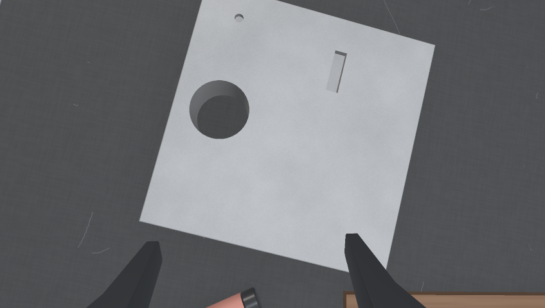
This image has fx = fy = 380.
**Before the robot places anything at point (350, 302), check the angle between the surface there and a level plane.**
0°.

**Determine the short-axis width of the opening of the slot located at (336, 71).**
0.7 centimeters.

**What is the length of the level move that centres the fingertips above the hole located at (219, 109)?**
7.7 centimeters.

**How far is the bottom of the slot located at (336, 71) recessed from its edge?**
0.5 centimeters.

